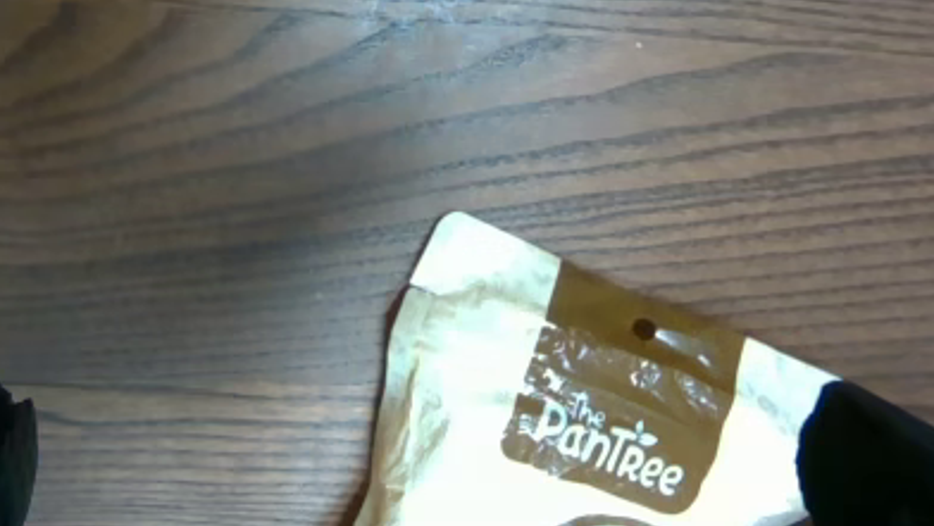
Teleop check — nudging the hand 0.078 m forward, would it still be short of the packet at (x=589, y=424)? yep
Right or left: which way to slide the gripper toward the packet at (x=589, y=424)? right
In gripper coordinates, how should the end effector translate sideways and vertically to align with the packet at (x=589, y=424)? right 0.064 m, then down 0.111 m
